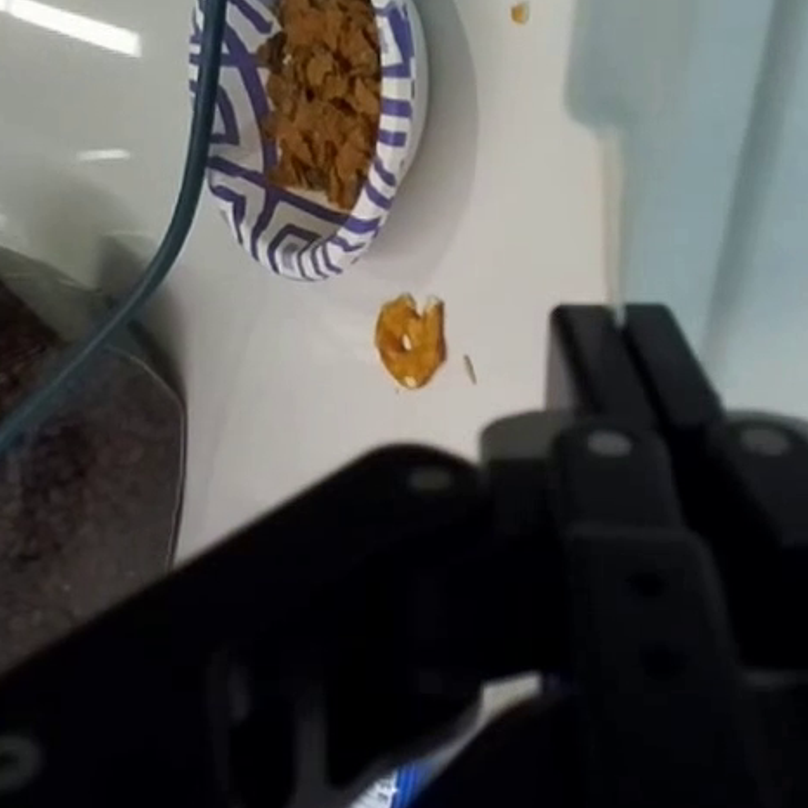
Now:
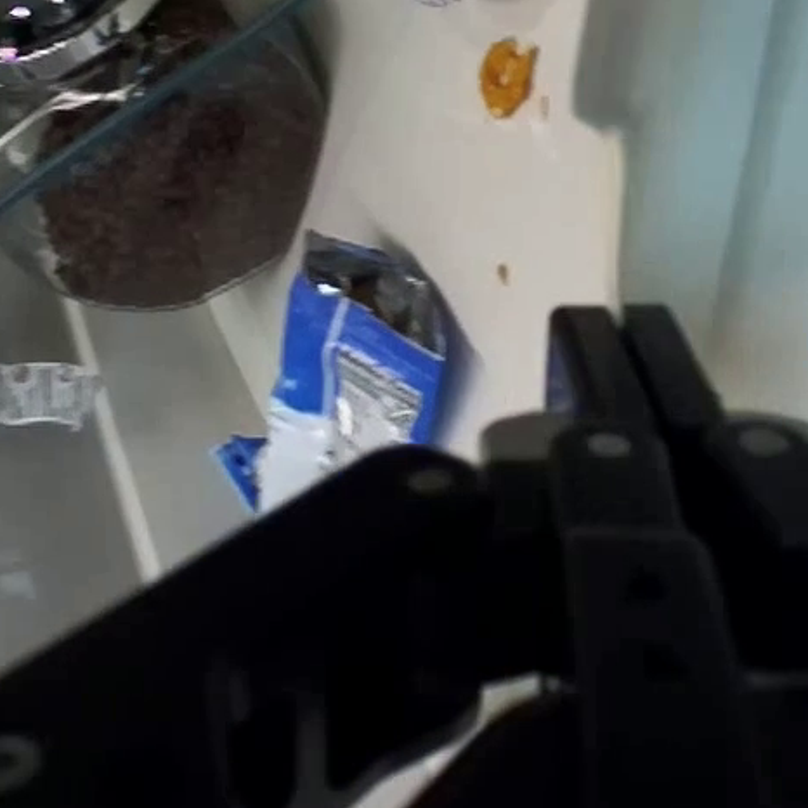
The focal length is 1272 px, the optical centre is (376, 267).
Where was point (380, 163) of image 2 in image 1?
[266, 456]
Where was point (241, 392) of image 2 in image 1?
hidden
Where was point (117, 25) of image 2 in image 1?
out of view
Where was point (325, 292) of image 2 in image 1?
hidden
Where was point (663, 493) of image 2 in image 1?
on the gripper
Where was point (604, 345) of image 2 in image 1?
on the gripper
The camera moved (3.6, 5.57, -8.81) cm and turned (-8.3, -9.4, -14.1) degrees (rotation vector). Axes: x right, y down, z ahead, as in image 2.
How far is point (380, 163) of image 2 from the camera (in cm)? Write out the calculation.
In image 1: (266, 456)
Lens distortion: small
Corrected for the turn = (266, 456) rotated by (8.3, 9.4, 14.1) degrees = (454, 265)
Disparity in y = 265 - 163 = 102 px
Pixels from centre = 265 - 267 = -2 px
Depth = (focal length * move down - pixels from centre * move ahead) / disparity = (1272 * 5.57 - (-2) * (-8.81)) / 102 = (7085.04 - 17.62) / 102 = 7067.42 / 102 = 69.3 cm
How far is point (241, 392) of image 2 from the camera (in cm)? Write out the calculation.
In image 1: hidden, so can't triangulate
Depth: about 83.6 cm
